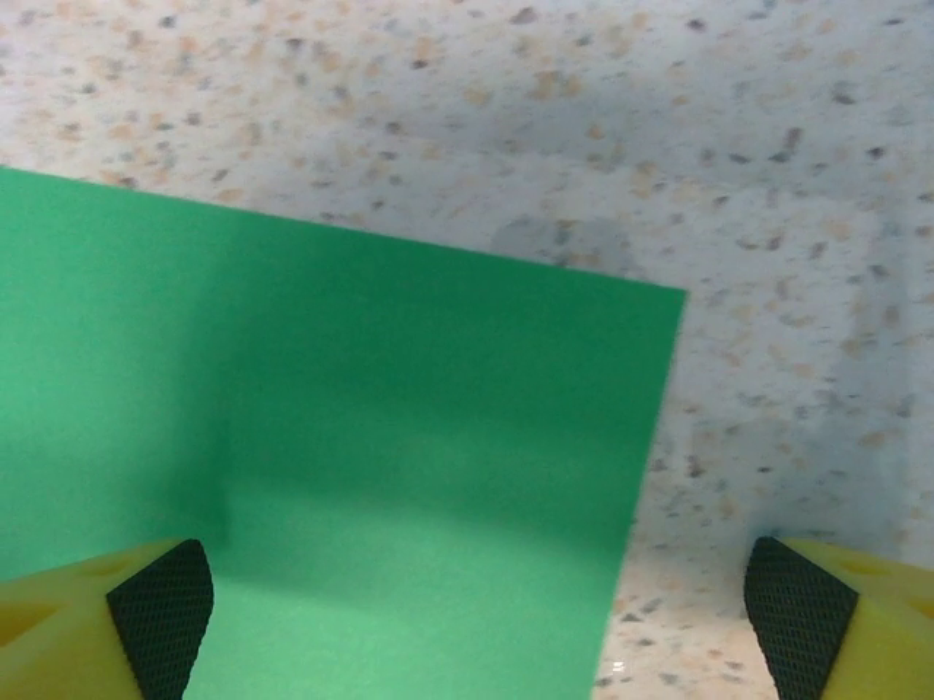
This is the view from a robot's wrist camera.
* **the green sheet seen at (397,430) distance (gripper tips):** 26 mm.
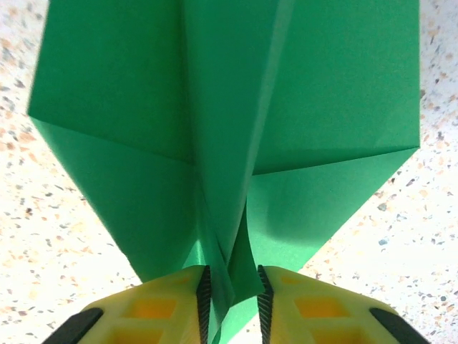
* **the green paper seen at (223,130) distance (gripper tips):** 49 mm.
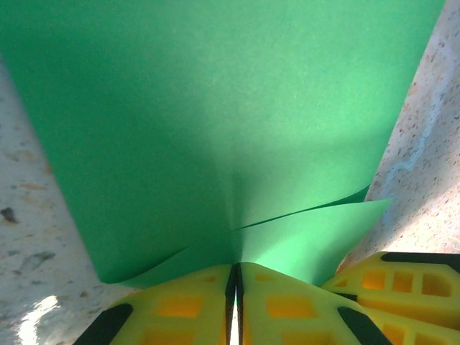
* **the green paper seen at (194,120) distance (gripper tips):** 57 mm.
